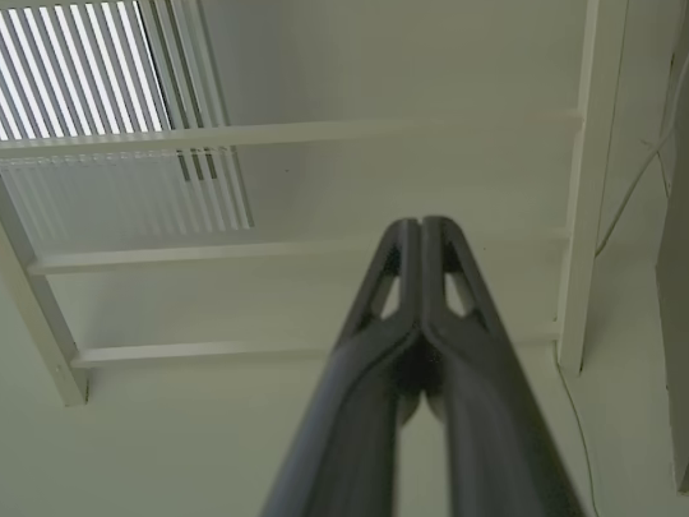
depth of pixel (604, 257) (mm) = 1030
depth of pixel (229, 284) (mm) = 1091
depth of pixel (458, 28) (mm) = 919
depth of pixel (211, 287) (mm) = 1094
depth of pixel (550, 82) (mm) = 959
depth of pixel (193, 31) (mm) = 822
distance camera to pixel (579, 322) (mm) = 956
distance between pixel (458, 28) and pixel (604, 257) (mm) = 455
